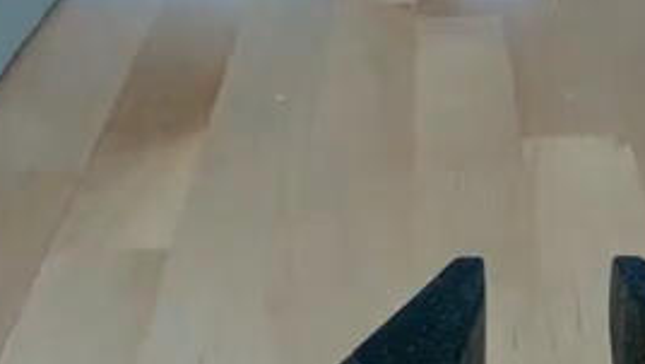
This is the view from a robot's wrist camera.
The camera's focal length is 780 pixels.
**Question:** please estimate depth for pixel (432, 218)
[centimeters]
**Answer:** It's roughly 31.3 cm from the lens.

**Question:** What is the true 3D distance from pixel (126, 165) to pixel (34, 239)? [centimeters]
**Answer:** roughly 4.9 cm

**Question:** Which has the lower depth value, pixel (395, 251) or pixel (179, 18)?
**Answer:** pixel (395, 251)

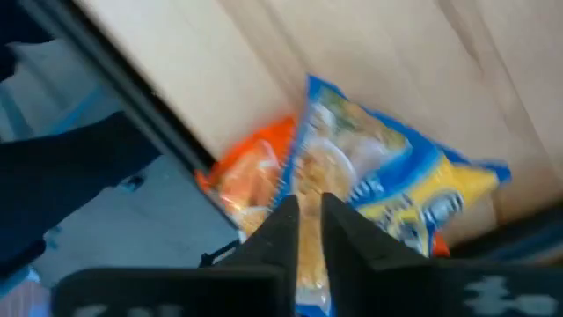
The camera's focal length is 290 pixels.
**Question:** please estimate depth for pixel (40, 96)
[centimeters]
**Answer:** It's roughly 92.4 cm from the lens.

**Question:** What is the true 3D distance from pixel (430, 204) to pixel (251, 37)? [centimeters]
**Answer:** roughly 14.1 cm

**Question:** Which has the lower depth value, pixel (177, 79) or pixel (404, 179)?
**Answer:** pixel (404, 179)

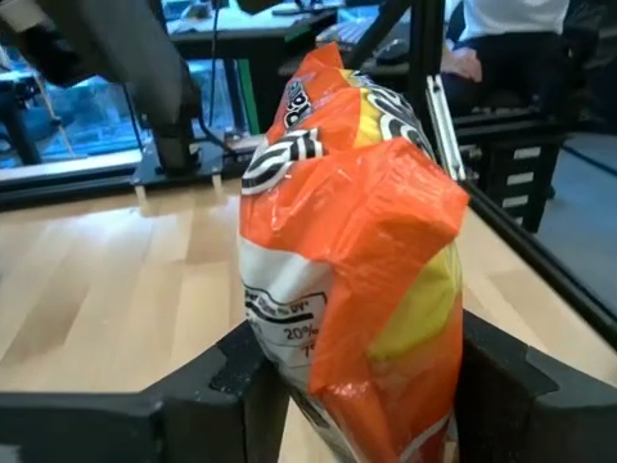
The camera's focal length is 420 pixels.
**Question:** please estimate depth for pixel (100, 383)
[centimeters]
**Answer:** It's roughly 31.8 cm from the lens.

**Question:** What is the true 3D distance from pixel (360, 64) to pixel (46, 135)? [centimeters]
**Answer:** roughly 215.1 cm

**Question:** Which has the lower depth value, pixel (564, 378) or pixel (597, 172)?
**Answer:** pixel (564, 378)

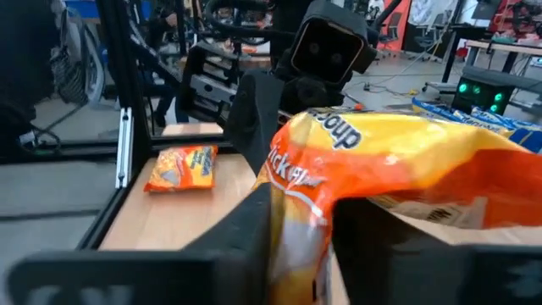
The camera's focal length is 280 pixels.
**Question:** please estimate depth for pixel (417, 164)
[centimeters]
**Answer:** It's roughly 7.3 cm from the lens.

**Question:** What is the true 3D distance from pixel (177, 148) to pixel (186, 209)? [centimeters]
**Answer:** roughly 16.4 cm

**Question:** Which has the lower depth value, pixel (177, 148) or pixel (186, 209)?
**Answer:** pixel (186, 209)

